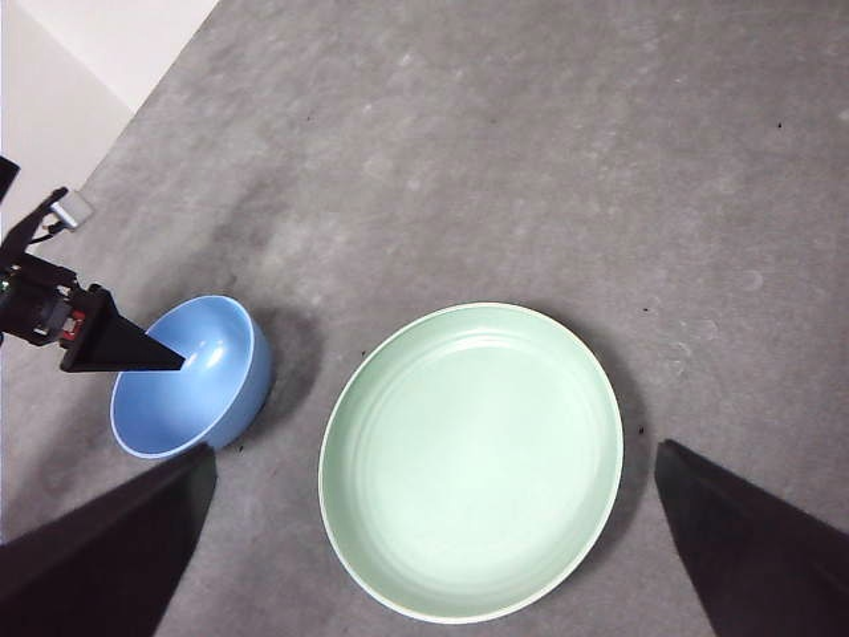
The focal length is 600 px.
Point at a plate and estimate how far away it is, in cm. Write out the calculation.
Location: (471, 458)
Endpoints: (319, 463), (622, 463)
Apparent span = 622 − 319 = 303 px
Actual span ≈ 19.1 cm
Distance from the camera = focal length × actual span / apparent span = 600 × 19.1 / 303 = 37.8 cm
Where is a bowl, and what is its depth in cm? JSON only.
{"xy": [193, 376], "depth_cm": 50.7}
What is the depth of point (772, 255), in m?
0.374
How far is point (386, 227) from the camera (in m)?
0.524
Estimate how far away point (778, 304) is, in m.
0.358
